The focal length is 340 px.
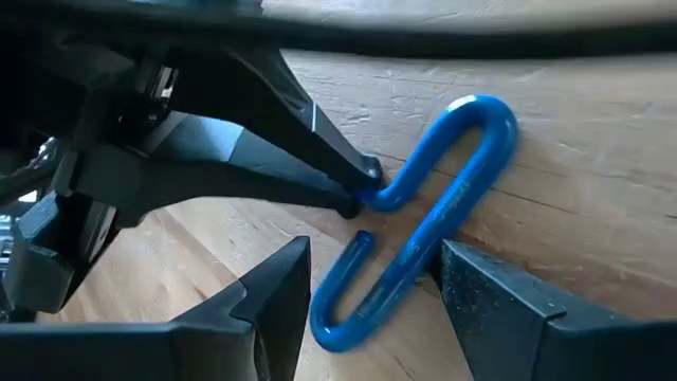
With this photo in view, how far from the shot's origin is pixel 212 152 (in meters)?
0.120

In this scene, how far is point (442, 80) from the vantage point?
0.129 meters

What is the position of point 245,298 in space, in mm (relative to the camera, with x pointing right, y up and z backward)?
(-19, -21, -66)

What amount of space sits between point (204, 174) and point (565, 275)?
0.117 metres

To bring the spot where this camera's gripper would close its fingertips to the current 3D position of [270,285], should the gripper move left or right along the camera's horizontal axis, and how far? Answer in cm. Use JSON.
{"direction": "left", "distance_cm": 2.6}

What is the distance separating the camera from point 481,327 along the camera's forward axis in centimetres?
7.9

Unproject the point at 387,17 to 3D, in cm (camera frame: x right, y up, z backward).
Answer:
(2.0, 7.8, -15.2)

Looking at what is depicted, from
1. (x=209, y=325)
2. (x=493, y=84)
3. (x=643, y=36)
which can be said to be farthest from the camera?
(x=493, y=84)

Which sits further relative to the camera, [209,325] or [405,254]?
[405,254]

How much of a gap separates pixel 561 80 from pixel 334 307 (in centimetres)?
11.2

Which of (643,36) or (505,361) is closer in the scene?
(505,361)

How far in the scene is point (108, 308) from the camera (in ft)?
1.053

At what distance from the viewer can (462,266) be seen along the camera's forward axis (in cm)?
8.7

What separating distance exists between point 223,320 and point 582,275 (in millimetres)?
92

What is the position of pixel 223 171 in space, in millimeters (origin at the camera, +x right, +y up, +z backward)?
(-42, 7, -122)

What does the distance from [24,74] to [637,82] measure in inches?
6.42

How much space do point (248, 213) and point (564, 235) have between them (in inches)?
6.09

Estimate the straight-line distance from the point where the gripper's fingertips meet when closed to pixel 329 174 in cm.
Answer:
3.7

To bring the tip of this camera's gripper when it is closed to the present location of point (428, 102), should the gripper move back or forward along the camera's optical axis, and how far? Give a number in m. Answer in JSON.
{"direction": "forward", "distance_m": 0.021}

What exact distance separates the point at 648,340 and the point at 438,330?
0.080 m

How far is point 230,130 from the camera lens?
130mm

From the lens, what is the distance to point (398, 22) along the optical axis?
0.148 meters

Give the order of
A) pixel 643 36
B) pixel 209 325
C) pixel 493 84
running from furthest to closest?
pixel 493 84, pixel 643 36, pixel 209 325

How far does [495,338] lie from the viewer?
73 millimetres

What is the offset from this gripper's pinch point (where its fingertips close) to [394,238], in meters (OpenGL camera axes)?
(0.008, 0.001, -0.019)

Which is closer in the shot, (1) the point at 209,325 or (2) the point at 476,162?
(1) the point at 209,325

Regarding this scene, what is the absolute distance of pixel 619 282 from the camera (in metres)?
0.087
